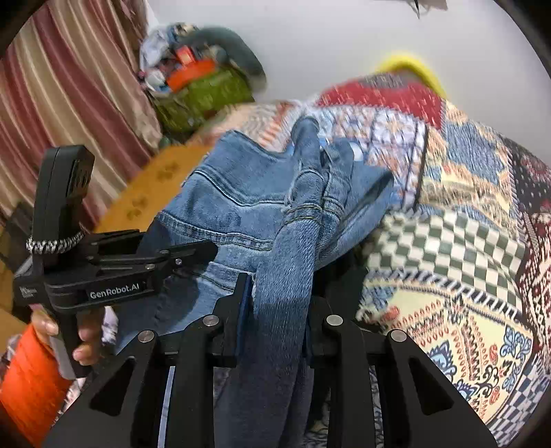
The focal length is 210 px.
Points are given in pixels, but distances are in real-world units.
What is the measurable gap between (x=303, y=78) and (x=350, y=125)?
3.333 ft

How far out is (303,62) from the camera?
0.915 meters

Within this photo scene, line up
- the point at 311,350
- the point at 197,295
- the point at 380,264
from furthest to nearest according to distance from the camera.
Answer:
1. the point at 380,264
2. the point at 197,295
3. the point at 311,350

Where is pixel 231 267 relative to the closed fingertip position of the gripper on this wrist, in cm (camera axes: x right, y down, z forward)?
(-2.8, -0.9, 2.0)

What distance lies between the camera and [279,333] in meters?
0.083

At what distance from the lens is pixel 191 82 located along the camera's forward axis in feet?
2.947

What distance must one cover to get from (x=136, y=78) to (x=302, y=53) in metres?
1.167

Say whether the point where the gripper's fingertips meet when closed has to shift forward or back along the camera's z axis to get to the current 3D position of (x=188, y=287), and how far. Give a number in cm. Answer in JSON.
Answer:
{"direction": "forward", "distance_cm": 2.3}

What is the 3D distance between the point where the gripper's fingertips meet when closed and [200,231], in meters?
0.084

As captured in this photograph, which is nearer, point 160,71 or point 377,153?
point 377,153

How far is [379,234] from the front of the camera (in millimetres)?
216

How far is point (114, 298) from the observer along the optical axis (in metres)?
0.097

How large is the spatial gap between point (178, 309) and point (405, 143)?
327 millimetres

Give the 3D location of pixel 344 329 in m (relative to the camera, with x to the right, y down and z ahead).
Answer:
(0.028, 0.037, 0.068)

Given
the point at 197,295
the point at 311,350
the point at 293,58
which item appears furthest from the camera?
the point at 293,58

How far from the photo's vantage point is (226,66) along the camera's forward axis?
99.9 centimetres

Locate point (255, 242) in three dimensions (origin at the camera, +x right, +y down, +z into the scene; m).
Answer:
(-0.010, 0.010, 0.156)

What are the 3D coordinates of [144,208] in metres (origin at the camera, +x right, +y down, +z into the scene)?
(-0.310, -0.050, 0.461)

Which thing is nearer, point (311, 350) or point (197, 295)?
point (311, 350)

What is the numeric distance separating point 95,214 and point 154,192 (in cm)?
100.9

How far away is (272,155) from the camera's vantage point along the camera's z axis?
221 mm

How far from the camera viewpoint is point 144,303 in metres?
0.153

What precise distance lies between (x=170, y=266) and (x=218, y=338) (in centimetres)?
7.8

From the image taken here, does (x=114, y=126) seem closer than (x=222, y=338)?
No

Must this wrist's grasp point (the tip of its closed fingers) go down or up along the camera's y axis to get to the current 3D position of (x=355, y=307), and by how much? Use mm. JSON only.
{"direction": "down", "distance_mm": 31}

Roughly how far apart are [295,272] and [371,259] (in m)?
0.139

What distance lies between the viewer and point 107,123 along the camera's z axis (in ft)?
3.168
